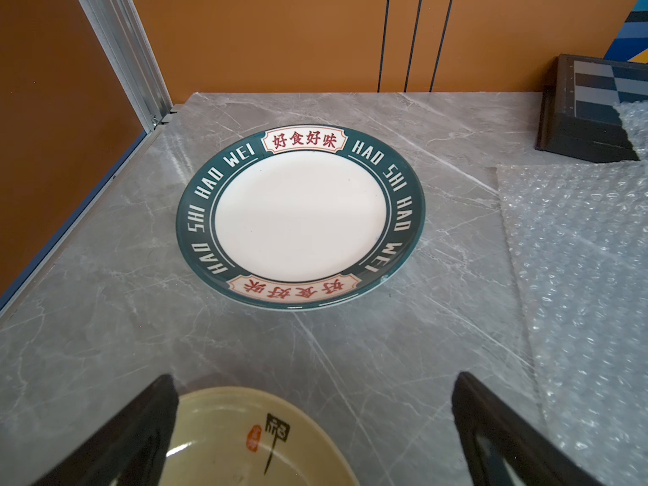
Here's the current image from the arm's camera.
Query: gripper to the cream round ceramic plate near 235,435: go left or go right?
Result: Left.
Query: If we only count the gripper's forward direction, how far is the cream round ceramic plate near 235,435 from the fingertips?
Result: 22 mm.
